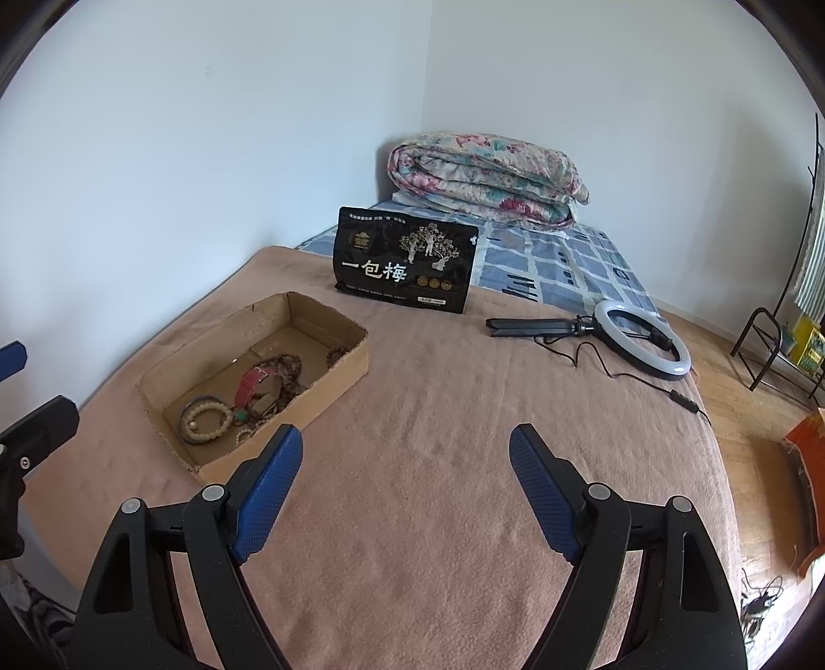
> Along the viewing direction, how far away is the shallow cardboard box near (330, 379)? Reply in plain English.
Close to 32.8 centimeters.
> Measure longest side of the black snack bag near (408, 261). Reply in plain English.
23.4 centimeters end to end.
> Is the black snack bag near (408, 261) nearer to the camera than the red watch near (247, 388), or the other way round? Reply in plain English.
The closer one is the red watch.
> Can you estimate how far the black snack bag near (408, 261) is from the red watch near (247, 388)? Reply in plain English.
About 32.5 centimeters, straight-line.
